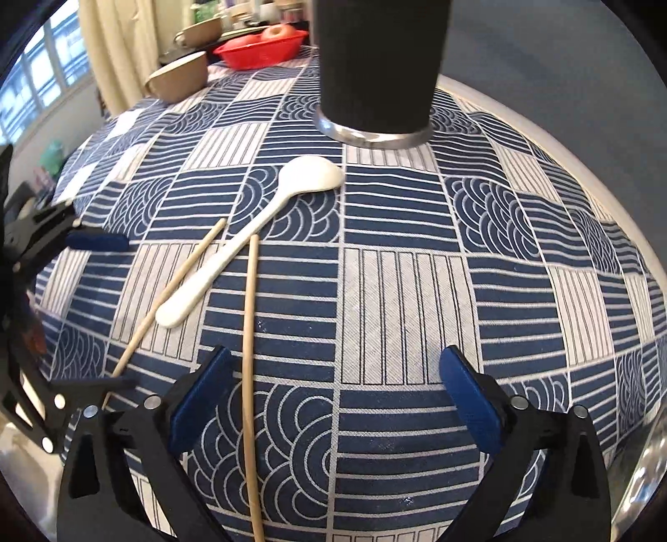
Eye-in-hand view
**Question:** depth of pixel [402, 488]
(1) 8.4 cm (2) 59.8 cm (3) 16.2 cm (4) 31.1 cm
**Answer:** 1

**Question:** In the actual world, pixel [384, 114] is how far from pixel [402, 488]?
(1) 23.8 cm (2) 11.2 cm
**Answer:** 1

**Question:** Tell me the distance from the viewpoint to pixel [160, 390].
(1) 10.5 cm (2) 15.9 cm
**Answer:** 1

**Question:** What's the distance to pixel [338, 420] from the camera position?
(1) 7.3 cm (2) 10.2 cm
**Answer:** 2

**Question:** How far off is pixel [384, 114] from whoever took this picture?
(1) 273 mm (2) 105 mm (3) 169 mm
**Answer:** 3

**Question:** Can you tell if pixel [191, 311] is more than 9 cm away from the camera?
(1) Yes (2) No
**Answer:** 1

